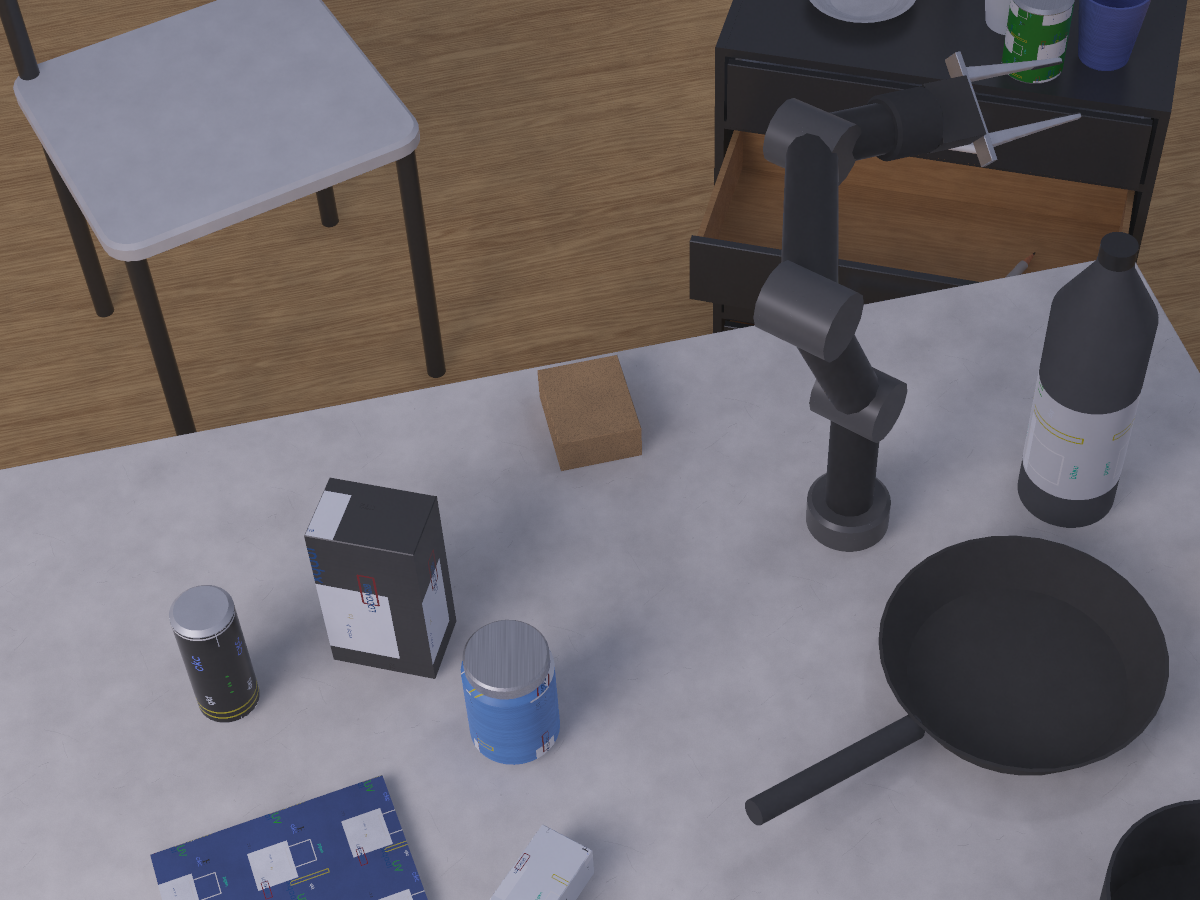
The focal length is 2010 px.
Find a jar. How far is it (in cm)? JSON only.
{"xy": [510, 692], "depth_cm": 159.8}
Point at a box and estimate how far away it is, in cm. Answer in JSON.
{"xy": [589, 412], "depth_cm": 188.0}
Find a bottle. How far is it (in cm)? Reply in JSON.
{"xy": [1088, 388], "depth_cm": 168.2}
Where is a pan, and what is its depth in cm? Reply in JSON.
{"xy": [1006, 665], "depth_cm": 172.3}
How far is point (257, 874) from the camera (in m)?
1.61
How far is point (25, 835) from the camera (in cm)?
165.5
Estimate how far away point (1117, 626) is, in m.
1.73
